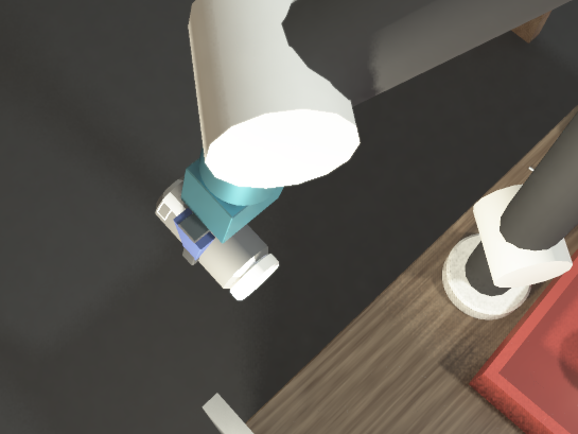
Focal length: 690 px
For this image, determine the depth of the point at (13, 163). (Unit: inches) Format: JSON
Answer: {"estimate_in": 83.1}
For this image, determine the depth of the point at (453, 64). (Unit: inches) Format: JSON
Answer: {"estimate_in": 89.8}
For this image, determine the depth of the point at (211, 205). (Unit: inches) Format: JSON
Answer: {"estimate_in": 21.2}
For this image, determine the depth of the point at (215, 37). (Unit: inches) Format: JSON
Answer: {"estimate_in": 15.5}
